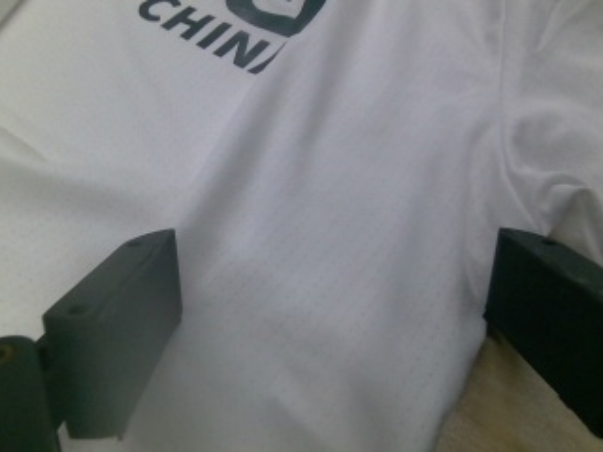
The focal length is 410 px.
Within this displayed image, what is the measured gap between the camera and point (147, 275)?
79mm

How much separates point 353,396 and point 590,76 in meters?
0.146

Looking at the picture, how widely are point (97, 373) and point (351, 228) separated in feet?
0.214

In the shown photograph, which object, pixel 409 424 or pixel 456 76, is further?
pixel 456 76

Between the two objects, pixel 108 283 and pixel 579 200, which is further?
pixel 579 200

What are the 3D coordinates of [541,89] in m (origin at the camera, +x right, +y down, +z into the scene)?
(0.087, -0.049, 0.148)

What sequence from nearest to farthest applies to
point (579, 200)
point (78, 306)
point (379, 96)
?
point (78, 306) → point (579, 200) → point (379, 96)

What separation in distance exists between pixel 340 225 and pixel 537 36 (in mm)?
122

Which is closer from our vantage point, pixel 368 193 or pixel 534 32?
pixel 368 193

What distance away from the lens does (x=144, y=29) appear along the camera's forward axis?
0.557 feet

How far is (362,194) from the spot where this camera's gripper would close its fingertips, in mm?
17

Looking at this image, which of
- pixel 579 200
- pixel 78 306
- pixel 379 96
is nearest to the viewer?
pixel 78 306

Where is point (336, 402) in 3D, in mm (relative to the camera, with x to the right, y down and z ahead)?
(7, 37, 85)

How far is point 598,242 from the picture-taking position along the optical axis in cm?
9.7

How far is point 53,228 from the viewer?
0.362 feet

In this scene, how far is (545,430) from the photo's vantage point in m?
0.090

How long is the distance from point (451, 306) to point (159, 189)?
8.4cm

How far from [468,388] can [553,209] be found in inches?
1.88

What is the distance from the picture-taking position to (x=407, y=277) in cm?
9.8

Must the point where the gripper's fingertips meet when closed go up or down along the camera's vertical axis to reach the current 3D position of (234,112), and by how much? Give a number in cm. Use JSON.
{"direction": "up", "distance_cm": 4.5}

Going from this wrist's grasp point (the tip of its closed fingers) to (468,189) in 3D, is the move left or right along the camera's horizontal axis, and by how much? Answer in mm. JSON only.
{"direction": "right", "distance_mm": 37}

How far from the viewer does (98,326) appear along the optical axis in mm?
63

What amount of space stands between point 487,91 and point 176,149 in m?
0.107

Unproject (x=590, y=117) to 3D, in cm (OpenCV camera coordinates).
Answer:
(9.4, -3.5, 13.3)

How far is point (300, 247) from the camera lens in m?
0.102

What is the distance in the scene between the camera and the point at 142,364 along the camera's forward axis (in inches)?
3.02

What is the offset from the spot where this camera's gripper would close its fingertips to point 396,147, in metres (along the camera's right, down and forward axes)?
(0.021, -0.030, 0.013)
